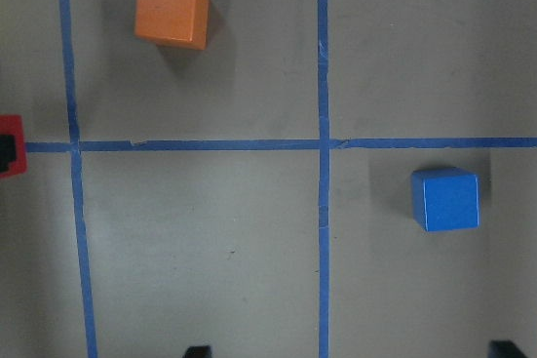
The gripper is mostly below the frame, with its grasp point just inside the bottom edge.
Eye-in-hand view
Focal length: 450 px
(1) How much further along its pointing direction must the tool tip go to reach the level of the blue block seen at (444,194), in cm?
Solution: 24.6 centimetres
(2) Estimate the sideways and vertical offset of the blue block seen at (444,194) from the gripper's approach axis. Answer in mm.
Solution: right 103 millimetres, up 27 millimetres
